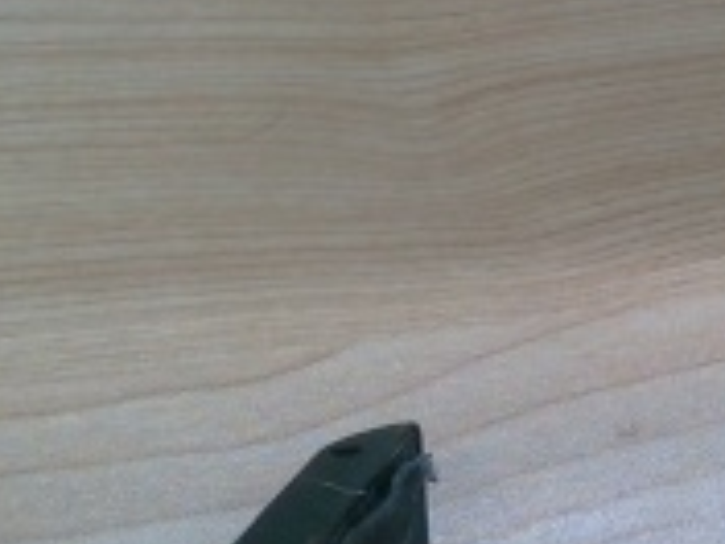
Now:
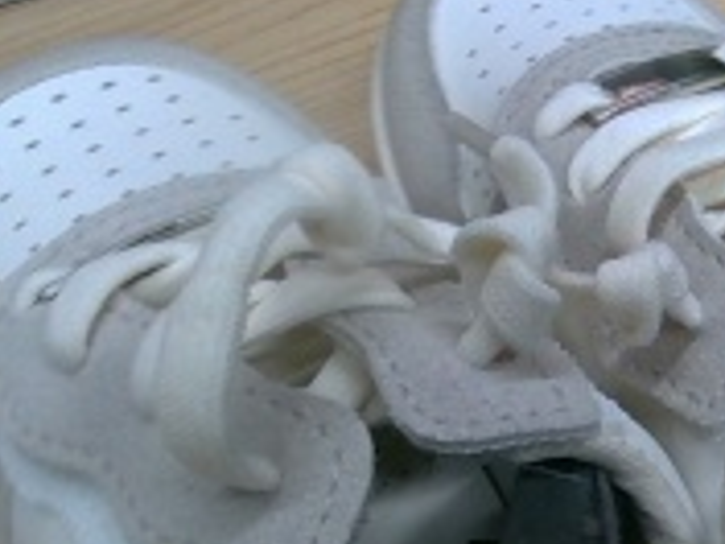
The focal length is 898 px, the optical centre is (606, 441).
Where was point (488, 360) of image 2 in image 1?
out of view
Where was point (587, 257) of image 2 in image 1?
out of view
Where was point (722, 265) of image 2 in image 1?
out of view
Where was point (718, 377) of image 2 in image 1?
out of view
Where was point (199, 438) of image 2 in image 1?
out of view
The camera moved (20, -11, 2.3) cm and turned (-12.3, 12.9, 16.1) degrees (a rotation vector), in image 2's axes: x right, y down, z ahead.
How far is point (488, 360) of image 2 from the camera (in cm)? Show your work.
Same point in image 1: out of view, so can't triangulate
Depth ≈ 8.4 cm
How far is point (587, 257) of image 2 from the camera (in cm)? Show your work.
Same point in image 1: out of view, so can't triangulate
Depth ≈ 9.2 cm
